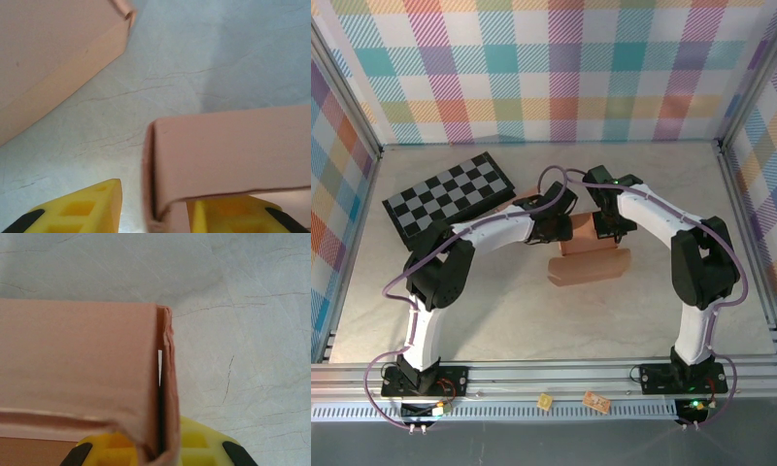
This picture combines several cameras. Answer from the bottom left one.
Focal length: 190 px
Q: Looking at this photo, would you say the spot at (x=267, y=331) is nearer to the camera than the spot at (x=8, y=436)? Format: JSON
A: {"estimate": false}
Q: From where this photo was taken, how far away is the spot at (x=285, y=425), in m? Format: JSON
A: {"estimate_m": 0.198}
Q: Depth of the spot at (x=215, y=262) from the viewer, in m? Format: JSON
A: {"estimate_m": 0.147}
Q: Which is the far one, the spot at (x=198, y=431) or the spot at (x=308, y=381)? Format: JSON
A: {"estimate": "spot at (x=308, y=381)"}
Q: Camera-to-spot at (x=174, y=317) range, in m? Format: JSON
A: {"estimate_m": 0.150}
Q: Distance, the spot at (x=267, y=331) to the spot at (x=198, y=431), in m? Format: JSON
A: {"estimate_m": 0.139}
